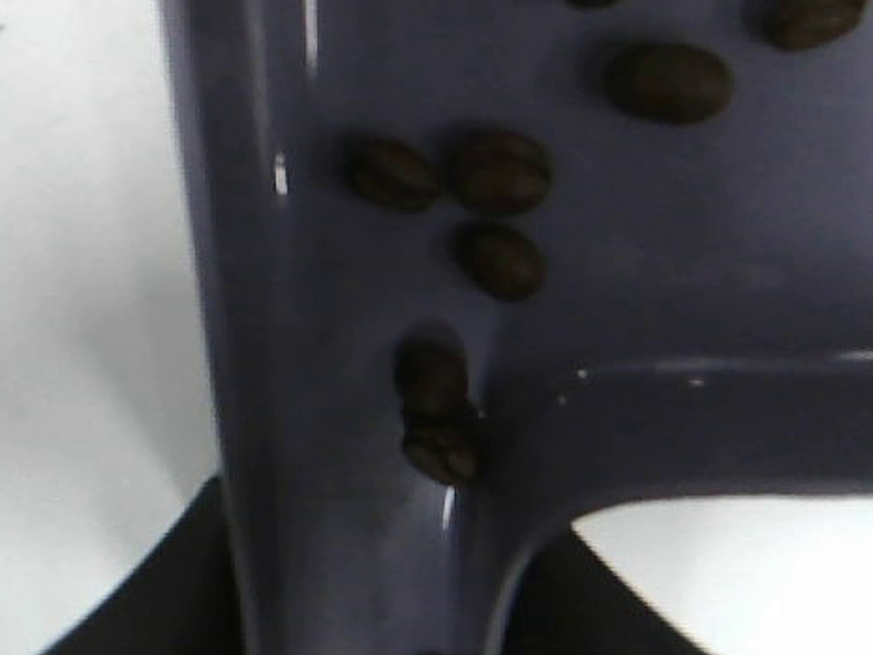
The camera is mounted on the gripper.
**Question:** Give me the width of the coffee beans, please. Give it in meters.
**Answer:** 0.01 m.

